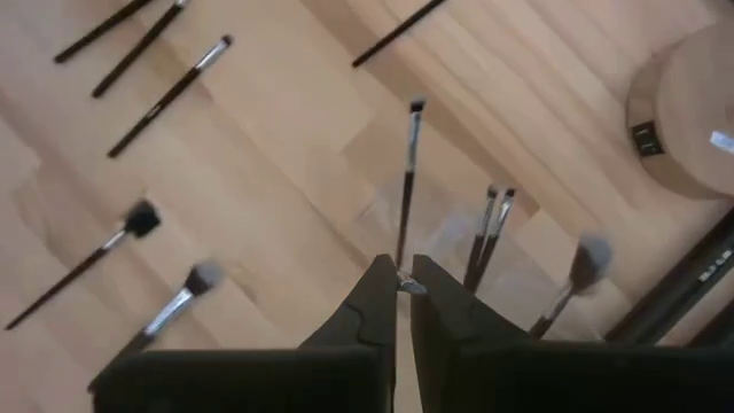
Prompt: Tell me the distance from the viewpoint to the spot at 554,102.
Response: 319 millimetres

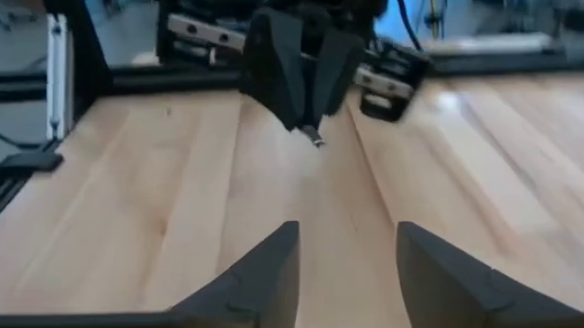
Prompt: Tell me the distance from the viewpoint to the spot at 52,223.
Response: 320 millimetres

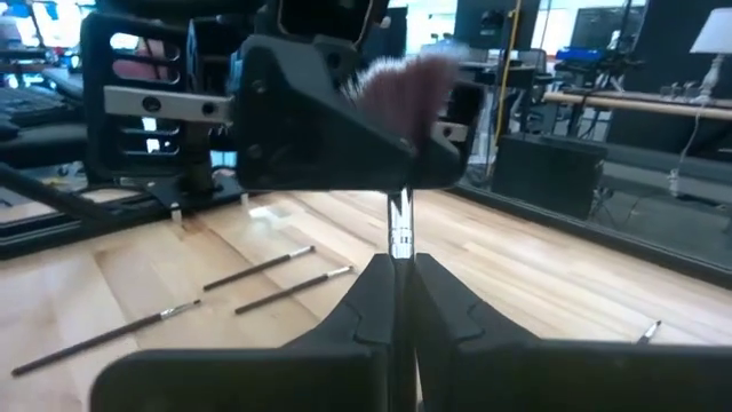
Prompt: Tell me the distance from the viewpoint to the spot at 554,334.
Response: 347 millimetres

